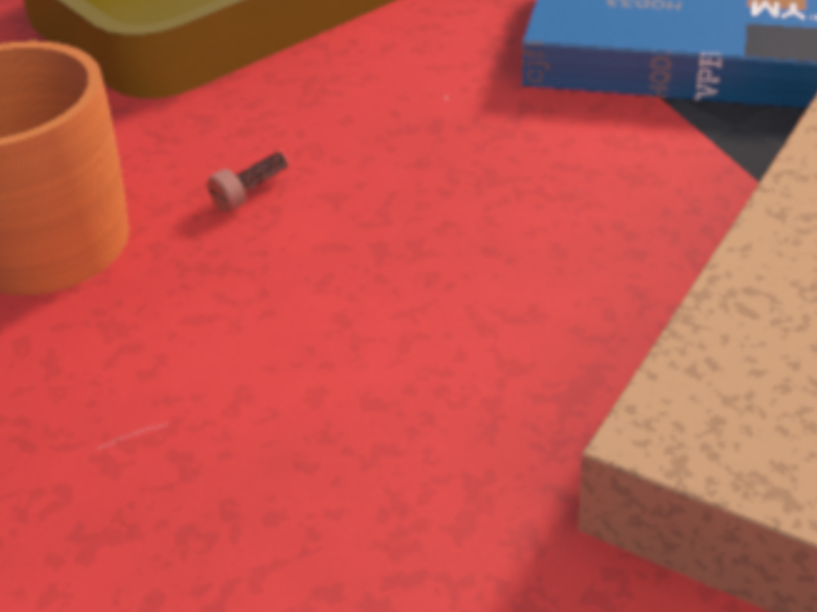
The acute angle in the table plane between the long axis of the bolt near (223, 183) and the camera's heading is 49 deg.
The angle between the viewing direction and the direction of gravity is 49 deg.
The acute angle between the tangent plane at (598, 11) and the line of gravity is 90 deg.
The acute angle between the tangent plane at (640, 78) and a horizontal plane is 90 deg.
